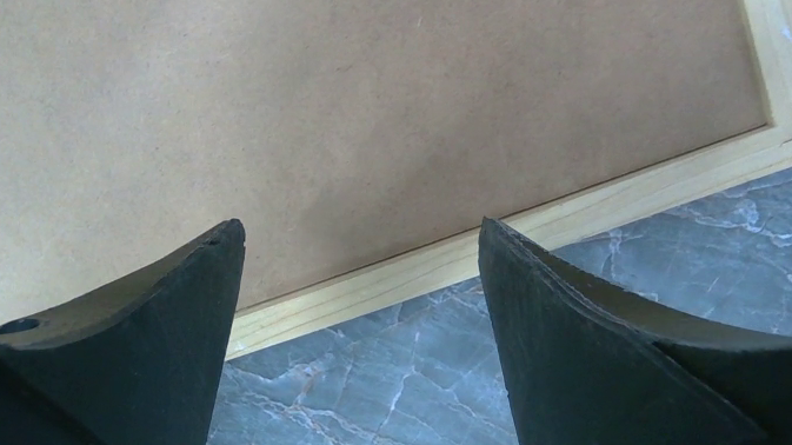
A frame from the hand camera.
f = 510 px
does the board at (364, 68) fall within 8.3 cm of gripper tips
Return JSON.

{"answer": true}

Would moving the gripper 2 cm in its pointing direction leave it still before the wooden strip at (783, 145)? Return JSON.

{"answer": true}

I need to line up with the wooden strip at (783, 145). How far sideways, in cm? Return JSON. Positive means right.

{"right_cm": 13.9}

